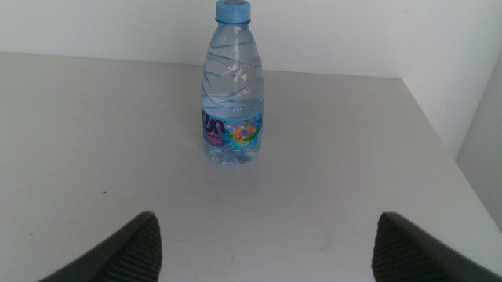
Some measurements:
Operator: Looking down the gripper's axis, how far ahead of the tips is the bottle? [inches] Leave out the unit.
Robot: 9.3
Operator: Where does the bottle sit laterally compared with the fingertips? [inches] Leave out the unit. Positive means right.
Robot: -0.9
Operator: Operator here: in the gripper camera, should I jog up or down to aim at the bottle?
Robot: up
